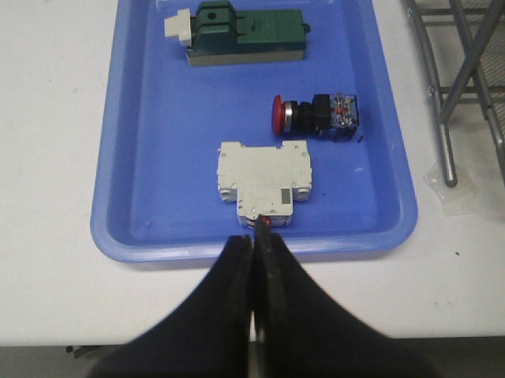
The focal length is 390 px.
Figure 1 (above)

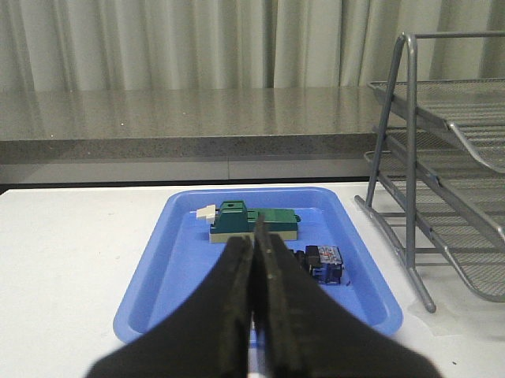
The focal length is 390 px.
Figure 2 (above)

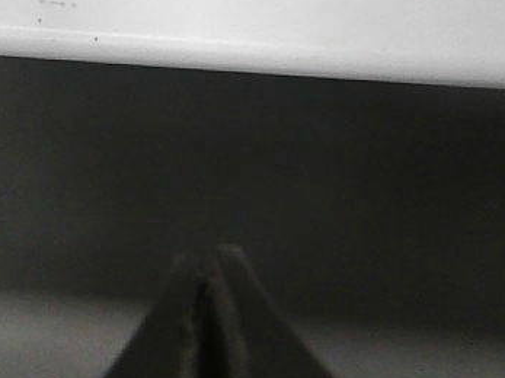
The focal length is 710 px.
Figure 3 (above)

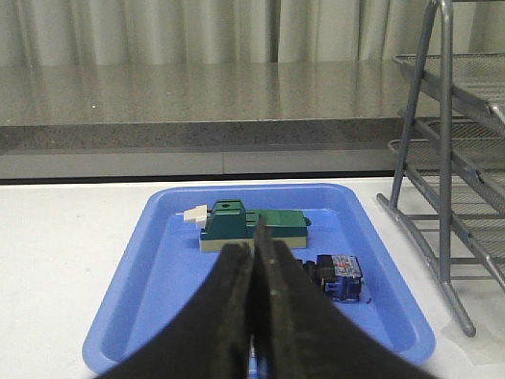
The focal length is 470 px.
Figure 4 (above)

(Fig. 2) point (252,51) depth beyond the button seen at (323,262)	698 mm
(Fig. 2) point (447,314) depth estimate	392 mm
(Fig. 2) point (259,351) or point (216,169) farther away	point (216,169)
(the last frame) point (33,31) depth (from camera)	1150 mm
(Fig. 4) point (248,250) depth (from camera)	116 mm
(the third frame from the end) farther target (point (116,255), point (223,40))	point (223,40)
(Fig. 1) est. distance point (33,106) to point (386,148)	341 mm
